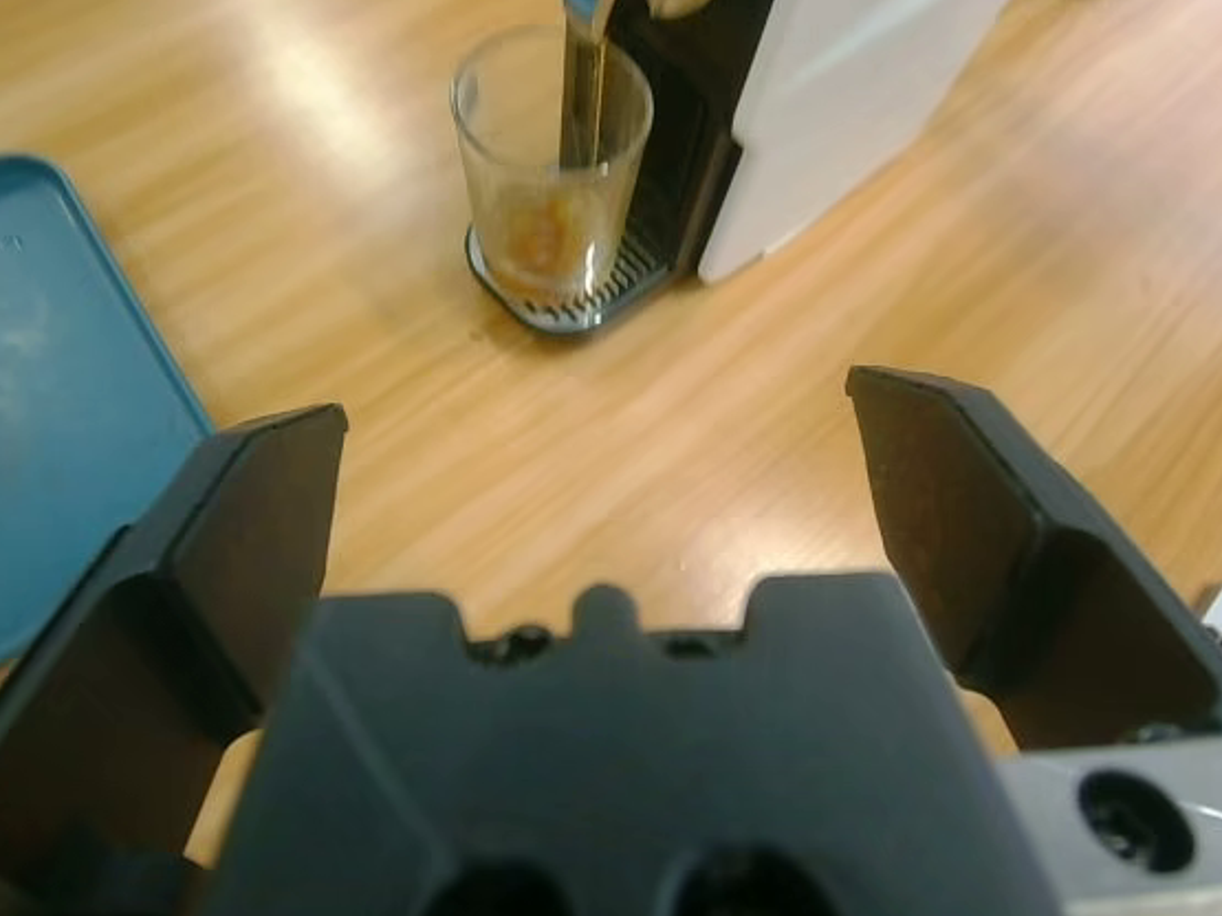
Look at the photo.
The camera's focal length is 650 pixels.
- Where should a highlight box go to cover the white coffee machine near (800,20), right or left?
= right
- To tow the white coffee machine near (800,20) further from the centre of the photo, which side of it should the rope be tied to, left or right?
= right
